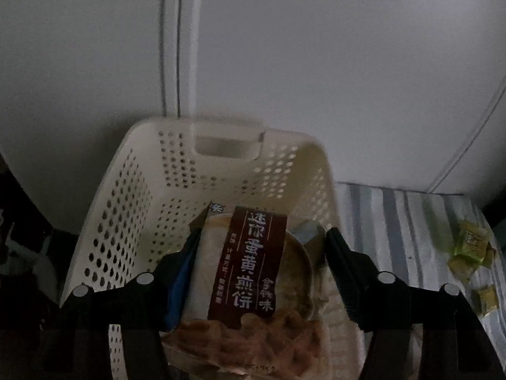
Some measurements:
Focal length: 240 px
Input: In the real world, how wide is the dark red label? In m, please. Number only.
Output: 0.025
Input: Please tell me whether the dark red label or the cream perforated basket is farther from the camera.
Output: cream perforated basket
